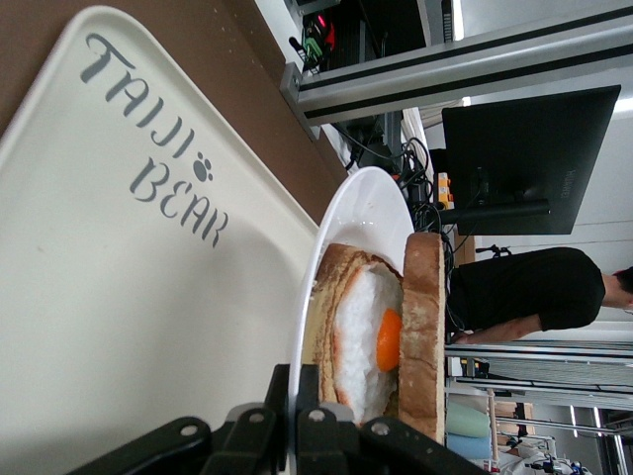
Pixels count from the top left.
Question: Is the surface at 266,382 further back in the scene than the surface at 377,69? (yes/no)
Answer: no

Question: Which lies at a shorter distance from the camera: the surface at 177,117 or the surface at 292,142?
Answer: the surface at 177,117

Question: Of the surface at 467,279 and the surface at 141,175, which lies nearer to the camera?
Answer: the surface at 141,175

